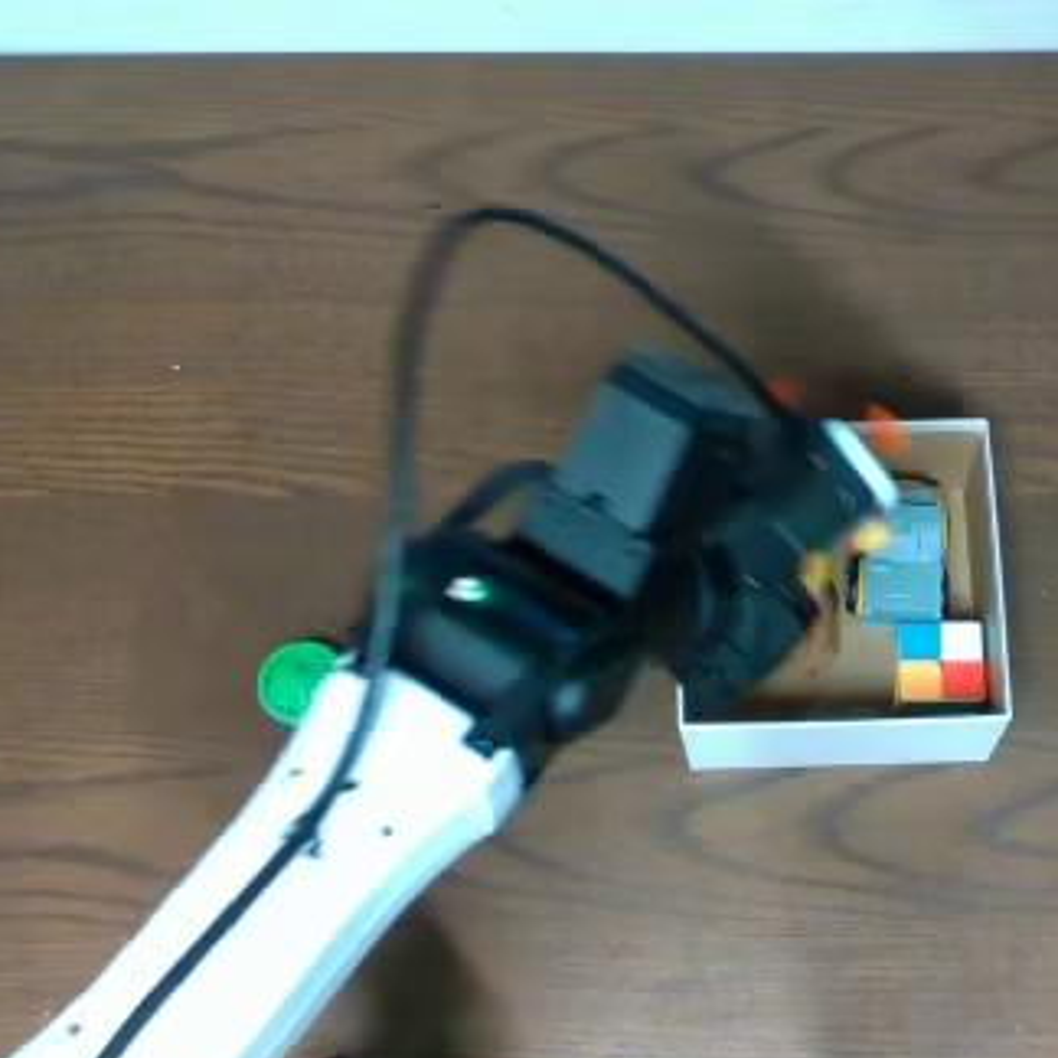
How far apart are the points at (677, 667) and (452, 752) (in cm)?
20.5
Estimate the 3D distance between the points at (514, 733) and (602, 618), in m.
0.050
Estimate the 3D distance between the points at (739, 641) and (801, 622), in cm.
2.9
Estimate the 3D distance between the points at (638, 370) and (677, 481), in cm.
4.2
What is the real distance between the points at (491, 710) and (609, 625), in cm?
5.1
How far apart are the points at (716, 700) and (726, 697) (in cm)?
0.5
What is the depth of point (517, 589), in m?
0.483
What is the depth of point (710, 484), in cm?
53.5
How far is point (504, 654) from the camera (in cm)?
47.0
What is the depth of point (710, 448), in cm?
52.5
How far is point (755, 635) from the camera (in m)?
0.631
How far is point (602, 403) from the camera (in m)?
0.509
